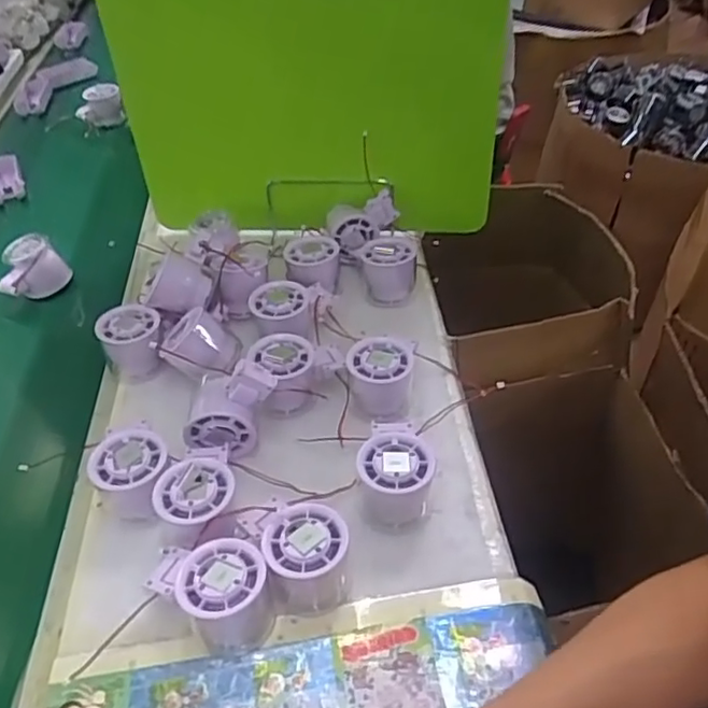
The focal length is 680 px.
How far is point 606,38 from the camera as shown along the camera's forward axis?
164.0 centimetres

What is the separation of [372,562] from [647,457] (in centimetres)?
52.0

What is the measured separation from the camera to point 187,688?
0.440 m

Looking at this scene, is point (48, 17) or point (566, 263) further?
point (48, 17)

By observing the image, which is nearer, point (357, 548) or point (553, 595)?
point (357, 548)

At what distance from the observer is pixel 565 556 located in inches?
41.83

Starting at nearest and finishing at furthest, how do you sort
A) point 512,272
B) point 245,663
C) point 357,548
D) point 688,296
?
point 245,663, point 357,548, point 688,296, point 512,272

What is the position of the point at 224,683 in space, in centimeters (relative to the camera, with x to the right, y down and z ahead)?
(-8.5, 21.6, 44.2)

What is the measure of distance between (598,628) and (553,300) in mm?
942

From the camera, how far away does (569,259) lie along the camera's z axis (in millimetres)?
1232

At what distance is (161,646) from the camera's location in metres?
0.463

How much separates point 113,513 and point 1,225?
0.588 meters

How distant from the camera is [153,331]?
0.630 meters

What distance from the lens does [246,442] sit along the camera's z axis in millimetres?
571

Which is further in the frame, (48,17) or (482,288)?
(48,17)

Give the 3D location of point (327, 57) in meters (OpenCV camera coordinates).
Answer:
(-0.029, -0.322, 0.733)

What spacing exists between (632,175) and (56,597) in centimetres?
124.8

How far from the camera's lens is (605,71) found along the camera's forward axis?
4.995 feet

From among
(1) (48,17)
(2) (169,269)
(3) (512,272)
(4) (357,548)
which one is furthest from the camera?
(1) (48,17)

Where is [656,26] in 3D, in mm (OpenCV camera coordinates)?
(761, -824, 1699)

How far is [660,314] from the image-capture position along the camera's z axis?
3.731 feet

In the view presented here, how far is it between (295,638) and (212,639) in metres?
0.056

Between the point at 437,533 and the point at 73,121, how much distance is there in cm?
95.3
